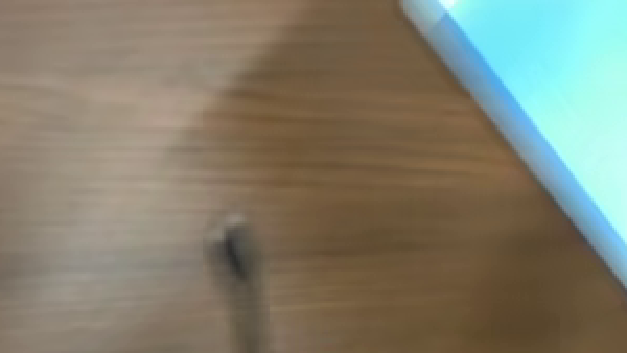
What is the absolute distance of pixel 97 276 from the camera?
28.6cm

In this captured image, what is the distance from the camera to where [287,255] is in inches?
12.65

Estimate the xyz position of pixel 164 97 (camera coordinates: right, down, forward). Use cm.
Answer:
(-6.6, -3.5, 30.4)

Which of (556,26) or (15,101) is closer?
(556,26)

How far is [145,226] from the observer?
0.296 meters

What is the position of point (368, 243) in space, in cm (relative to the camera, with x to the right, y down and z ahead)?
(2.8, 3.3, 34.0)

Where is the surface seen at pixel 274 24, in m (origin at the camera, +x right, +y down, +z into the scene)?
(-0.018, -0.074, 0.329)

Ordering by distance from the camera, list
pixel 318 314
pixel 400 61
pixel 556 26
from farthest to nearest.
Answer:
pixel 400 61 > pixel 318 314 > pixel 556 26

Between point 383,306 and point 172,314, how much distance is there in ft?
0.345

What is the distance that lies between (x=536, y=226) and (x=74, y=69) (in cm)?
25.8

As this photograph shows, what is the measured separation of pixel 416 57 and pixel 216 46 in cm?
11.0

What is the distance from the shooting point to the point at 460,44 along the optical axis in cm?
18.8

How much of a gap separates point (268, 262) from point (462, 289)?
0.365 feet

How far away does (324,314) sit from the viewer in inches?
12.87

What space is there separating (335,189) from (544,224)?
135mm

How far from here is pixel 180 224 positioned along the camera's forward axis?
30.2cm

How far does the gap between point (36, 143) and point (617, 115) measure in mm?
220

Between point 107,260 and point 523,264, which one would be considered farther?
point 523,264

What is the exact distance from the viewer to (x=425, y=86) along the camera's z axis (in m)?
0.362

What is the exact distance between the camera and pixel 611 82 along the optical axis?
0.586ft

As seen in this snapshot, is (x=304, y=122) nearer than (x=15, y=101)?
No

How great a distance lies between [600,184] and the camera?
0.589 feet

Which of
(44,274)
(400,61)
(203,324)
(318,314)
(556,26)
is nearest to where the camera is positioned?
(556,26)
